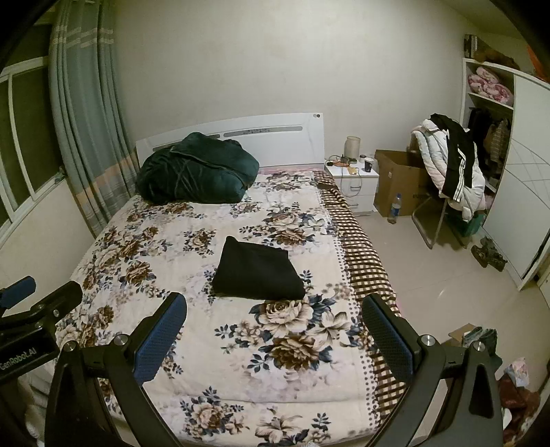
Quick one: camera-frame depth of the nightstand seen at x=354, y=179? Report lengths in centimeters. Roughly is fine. 171 cm
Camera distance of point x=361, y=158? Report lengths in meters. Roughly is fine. 1.93 m
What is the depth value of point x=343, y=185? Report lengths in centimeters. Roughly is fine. 174 cm
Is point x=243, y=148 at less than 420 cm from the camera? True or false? True
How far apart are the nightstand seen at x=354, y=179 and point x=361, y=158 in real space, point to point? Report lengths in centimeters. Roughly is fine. 40 cm
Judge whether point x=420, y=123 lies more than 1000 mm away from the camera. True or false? True
